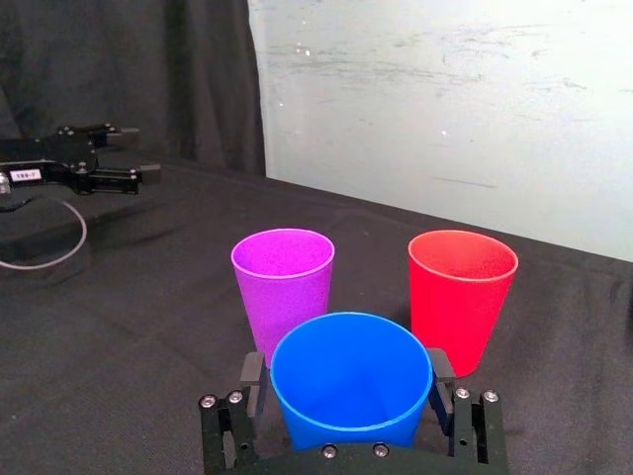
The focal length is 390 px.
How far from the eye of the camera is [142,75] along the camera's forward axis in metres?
0.796

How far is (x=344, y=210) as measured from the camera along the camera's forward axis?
20.19 inches

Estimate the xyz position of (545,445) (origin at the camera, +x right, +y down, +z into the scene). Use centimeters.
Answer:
(12.3, 11.0, 21.0)

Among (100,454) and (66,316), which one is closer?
(100,454)

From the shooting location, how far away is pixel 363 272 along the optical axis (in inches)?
14.82

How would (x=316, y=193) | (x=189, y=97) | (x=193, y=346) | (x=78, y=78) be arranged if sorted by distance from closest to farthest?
(x=193, y=346), (x=316, y=193), (x=78, y=78), (x=189, y=97)

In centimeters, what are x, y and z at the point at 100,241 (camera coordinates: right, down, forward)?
(-25.2, -0.2, 44.3)

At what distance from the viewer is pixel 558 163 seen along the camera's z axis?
641 mm

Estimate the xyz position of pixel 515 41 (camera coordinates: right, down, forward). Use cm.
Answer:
(31.1, -32.2, 61.3)

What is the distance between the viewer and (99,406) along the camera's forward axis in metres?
0.238

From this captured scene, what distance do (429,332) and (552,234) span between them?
0.569m

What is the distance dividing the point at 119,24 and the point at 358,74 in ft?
1.549

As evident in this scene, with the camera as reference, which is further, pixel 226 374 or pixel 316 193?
pixel 316 193

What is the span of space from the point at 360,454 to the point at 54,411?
0.216m

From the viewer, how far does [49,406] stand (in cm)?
23.9

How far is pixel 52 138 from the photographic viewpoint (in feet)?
1.218

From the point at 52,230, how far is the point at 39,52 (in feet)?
1.349

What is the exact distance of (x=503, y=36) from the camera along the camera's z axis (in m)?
0.621

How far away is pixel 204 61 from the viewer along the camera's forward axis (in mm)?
857

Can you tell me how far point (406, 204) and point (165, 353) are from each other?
0.653 meters

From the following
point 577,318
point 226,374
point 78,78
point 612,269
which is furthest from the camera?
point 78,78

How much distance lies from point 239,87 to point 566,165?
2.257ft

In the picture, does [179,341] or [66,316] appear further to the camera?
[66,316]
